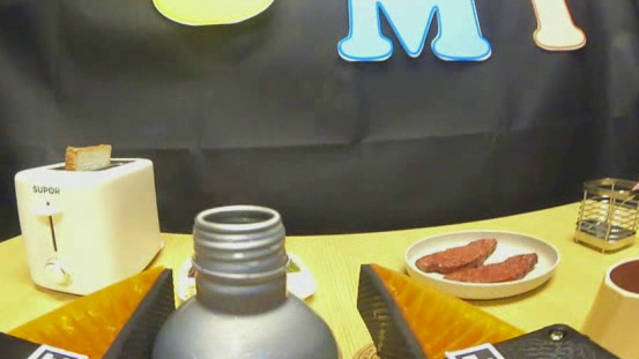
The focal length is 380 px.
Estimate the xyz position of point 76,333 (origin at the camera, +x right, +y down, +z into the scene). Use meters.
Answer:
(-0.070, 0.058, 0.090)

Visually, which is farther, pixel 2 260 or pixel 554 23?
pixel 554 23

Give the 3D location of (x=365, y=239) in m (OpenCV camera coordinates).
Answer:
(0.076, 0.114, 0.611)

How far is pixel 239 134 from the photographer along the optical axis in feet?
2.223

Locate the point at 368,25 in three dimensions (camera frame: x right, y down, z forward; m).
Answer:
(0.100, -0.330, 0.663)

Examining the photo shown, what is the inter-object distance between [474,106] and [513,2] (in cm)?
31.6

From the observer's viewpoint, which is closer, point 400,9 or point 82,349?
point 82,349

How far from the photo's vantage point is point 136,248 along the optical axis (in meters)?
0.422

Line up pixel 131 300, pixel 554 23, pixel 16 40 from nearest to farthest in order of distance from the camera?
1. pixel 131 300
2. pixel 16 40
3. pixel 554 23

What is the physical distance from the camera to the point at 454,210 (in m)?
0.734

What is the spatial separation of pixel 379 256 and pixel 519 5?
0.705 m

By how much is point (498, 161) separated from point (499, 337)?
0.714 m

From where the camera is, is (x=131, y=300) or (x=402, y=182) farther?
(x=402, y=182)

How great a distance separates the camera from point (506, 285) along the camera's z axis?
13.64 inches

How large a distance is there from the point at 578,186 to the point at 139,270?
3.030 ft

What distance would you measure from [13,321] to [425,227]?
0.693 metres

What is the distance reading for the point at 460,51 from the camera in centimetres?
69.0

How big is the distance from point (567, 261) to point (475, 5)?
24.00 inches

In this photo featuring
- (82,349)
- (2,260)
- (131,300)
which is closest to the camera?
(82,349)

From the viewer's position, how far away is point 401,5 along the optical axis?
66.4 centimetres

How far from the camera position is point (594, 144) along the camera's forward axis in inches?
30.08

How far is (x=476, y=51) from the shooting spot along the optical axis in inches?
27.35

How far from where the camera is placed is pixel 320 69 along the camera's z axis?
671mm
